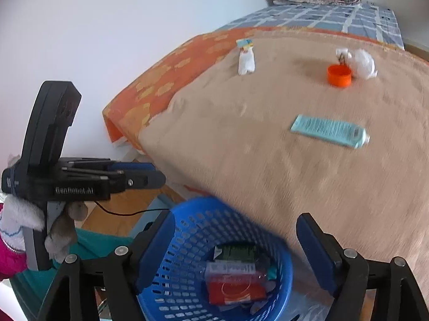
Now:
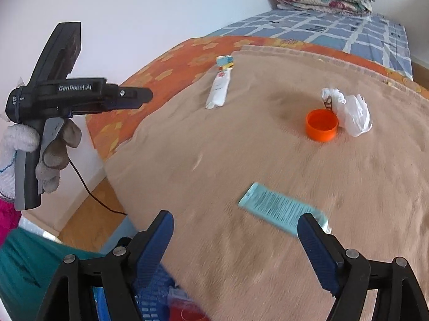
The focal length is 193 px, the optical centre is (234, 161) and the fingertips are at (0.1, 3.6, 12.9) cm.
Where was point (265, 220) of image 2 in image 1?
[316, 137]
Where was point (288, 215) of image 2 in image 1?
[334, 129]
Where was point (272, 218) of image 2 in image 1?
[322, 134]
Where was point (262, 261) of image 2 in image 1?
[323, 168]
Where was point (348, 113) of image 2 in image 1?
[358, 61]
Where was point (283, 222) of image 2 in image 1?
[331, 135]
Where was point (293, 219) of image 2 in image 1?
[339, 132]
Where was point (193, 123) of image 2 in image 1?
[230, 85]
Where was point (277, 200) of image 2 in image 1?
[322, 122]
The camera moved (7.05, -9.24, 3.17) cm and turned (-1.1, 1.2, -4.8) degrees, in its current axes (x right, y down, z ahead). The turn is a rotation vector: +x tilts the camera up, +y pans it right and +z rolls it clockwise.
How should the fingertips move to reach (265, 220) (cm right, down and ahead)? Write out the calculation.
In image 1: (316, 137)
Lens distortion: small
With the camera's turn undone = (316, 137) rotated by (1.1, -1.2, 4.8) degrees = (313, 140)
Parallax in y = 140 − 220 = -80 px
Pixels from centre = 140 − 161 = -21 px
Depth = (focal length × move down − pixels from centre × move ahead) / parallax = (193 × (-9.24) − (-21) × 3.17) / (-80) = (-1783.32 − (-66.57)) / (-80) = -1716.75 / (-80) = 21.5 cm
Right of the camera ≈ 3.6 cm
Down from the camera ≈ 6.8 cm
Offset = (right, down, depth) − fingertips = (3.6, 6.8, 21.5) − (0.1, 3.6, 12.9) = (3.5, 3.2, 8.6) cm
Is that point where the fingertips would close? no
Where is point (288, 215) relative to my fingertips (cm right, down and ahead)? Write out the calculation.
In image 1: (334, 129)
Lens distortion: too large to triangulate
Depth ≈ 19.7 cm
Right of the camera ≈ 5.9 cm
Down from the camera ≈ 5.9 cm
Offset = (right, down, depth) − fingertips = (5.9, 5.9, 19.7) − (0.1, 3.6, 12.9) = (5.8, 2.3, 6.8) cm
Is that point where the fingertips would close? no
